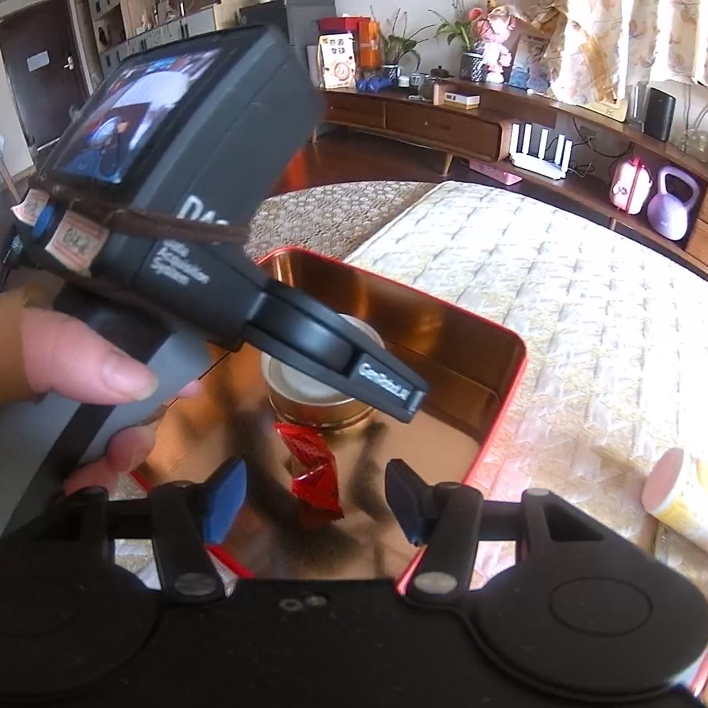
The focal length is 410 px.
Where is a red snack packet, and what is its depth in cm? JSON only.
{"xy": [315, 486], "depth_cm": 20.3}
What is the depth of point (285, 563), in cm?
19.4
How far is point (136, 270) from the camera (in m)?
0.08
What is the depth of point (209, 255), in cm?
9.0
